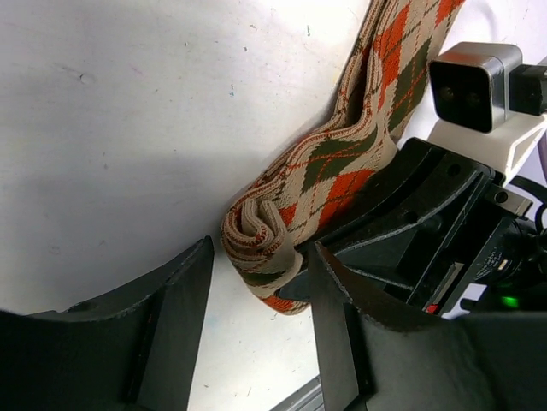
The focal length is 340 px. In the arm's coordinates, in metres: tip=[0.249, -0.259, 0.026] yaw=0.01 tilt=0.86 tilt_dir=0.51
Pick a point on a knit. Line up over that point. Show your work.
Knit: at (308, 187)
Spot straight below the gripper: (252, 243)
Gap right in the image ≈ 0.042 m
Gap up in the image ≈ 0.013 m
Image right, in the arm's axes = (cos(yaw), sin(yaw)) = (cos(0.01), sin(0.01)) = (1.000, 0.010)
Image up, in the arm's axes = (-sin(yaw), cos(yaw)) = (-0.010, 1.000)
Move = gap right · image right + gap up · image up = 0.042 · (1.000, 0.010) + 0.013 · (-0.010, 1.000) = (0.042, 0.013) m
Target = tip + move = (0.249, -0.259) + (0.042, 0.013) = (0.291, -0.246) m
Length of the move = √(0.042² + 0.013²) = 0.044 m
Lined up before the move (within 0.02 m)? 0.044 ≥ 0.02, so no
